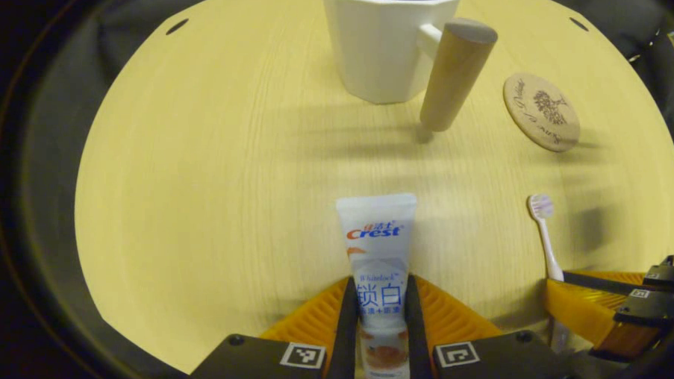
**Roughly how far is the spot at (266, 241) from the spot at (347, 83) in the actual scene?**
roughly 14.9 centimeters

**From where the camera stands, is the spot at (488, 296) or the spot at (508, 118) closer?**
the spot at (488, 296)

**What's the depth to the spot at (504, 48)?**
roughly 17.8 centimeters

